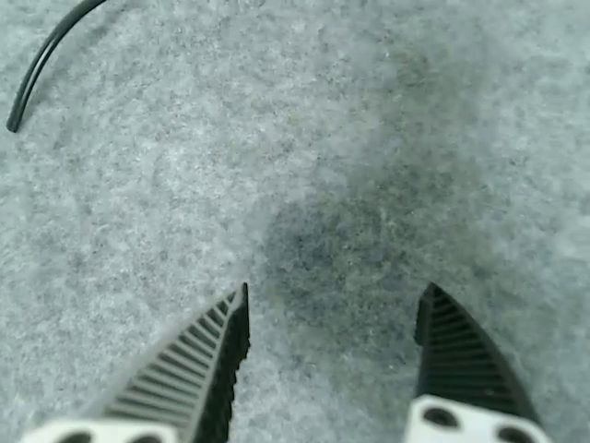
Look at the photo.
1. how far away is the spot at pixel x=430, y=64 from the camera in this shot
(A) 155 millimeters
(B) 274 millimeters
A
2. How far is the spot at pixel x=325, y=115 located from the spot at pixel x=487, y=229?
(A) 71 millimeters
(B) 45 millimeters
A
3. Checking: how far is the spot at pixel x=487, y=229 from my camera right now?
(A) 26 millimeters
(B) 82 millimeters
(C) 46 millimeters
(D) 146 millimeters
D
